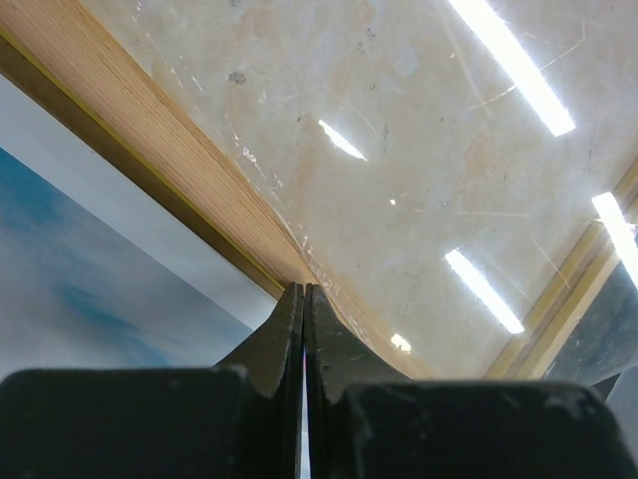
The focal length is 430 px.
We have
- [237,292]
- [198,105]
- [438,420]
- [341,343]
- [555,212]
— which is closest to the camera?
[438,420]

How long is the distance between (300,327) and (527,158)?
0.19 metres

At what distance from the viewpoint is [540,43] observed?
223mm

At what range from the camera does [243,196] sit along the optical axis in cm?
13.7

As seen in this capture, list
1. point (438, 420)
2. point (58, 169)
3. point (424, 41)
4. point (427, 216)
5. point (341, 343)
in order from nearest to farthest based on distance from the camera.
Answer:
point (438, 420) → point (341, 343) → point (58, 169) → point (424, 41) → point (427, 216)

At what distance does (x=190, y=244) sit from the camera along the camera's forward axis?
0.468 ft

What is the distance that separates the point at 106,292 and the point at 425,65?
0.504ft

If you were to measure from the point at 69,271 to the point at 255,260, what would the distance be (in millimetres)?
59

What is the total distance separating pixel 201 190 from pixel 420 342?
0.15 m

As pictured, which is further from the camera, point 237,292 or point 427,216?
point 427,216

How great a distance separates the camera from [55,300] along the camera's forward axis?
0.13 meters

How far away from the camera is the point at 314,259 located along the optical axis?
7.02 inches

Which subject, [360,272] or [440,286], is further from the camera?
[440,286]

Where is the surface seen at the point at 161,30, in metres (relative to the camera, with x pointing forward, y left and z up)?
(0.126, 0.047, 0.062)

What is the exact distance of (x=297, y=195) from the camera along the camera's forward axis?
16.7 centimetres

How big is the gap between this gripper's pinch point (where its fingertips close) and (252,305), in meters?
0.03

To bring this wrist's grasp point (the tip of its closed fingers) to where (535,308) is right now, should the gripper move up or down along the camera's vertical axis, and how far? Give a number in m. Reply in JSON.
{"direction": "down", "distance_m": 0.026}

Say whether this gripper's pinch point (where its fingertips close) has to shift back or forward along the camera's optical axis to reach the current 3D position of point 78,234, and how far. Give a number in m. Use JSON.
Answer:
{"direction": "back", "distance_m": 0.025}

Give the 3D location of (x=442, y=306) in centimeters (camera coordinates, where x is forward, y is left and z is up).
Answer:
(23.3, -6.6, -3.6)

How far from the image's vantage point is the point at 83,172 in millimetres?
120

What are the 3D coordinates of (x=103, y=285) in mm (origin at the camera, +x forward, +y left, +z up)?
(132, 68, -14)

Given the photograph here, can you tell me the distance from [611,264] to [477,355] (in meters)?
0.13

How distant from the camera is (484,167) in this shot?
223mm

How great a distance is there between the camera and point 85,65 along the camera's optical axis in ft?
0.35

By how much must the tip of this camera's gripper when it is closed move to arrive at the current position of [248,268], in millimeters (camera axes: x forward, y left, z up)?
(8, 21, 9)

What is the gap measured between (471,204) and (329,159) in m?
0.09

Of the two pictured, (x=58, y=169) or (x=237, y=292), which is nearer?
(x=58, y=169)
